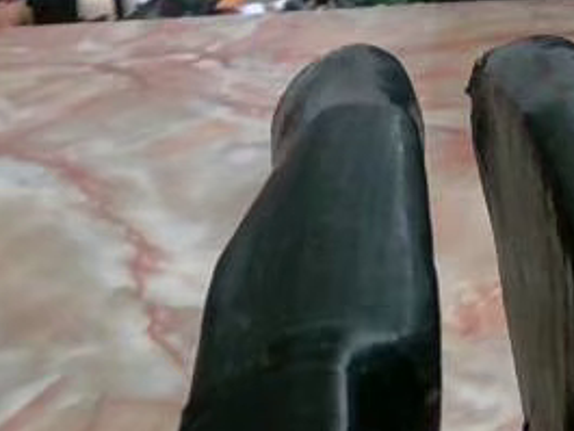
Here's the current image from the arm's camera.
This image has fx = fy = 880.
<question>Quick one: depth of the point at (83, 419)?
A. 7.7 inches
B. 14.0 inches
C. 4.2 inches
D. 25.7 inches</question>
<answer>B.</answer>
<question>How far back from the lens is the point at (35, 267)?
A. 18.1 inches
B. 11.9 inches</question>
<answer>A.</answer>
<question>Out of the point at (196, 217) and the point at (276, 55), which is closer in?
A. the point at (196, 217)
B. the point at (276, 55)</question>
<answer>A.</answer>
<question>What's the 3D distance the point at (76, 403) to the point at (276, 55)?
A. 10.8 inches
B. 18.8 inches</question>
<answer>B.</answer>
